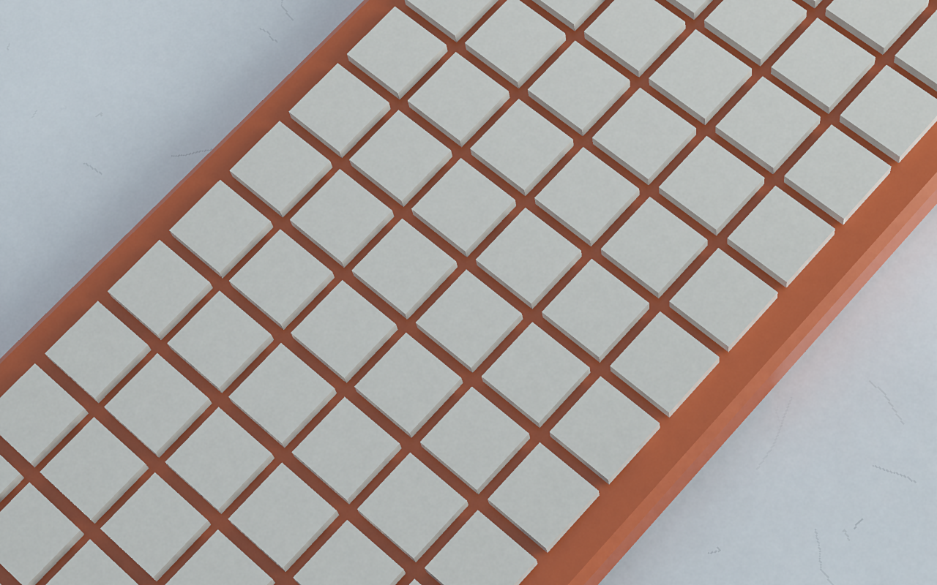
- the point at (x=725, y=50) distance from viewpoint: 445 mm
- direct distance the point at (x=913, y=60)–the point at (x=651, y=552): 122 mm
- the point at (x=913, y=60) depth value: 439 mm
